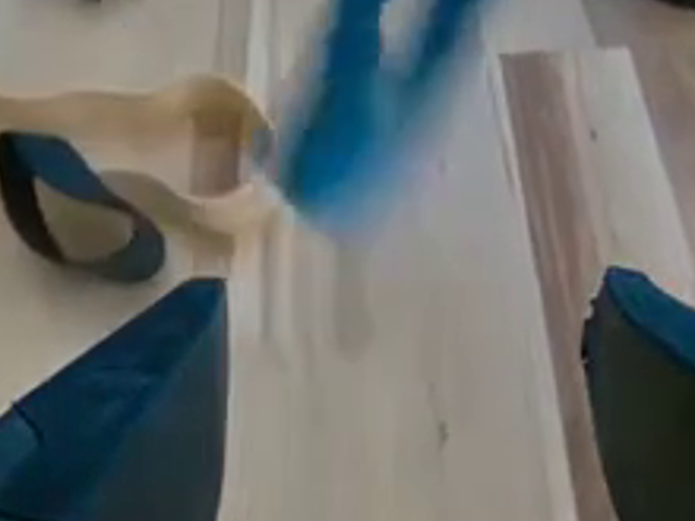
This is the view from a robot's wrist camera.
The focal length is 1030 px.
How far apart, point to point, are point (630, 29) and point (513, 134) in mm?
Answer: ~66 mm
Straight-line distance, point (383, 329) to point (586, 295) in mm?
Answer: ~57 mm
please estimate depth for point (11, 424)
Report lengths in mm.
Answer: ~71 mm
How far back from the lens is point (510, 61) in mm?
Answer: ~345 mm
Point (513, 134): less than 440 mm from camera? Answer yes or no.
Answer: yes
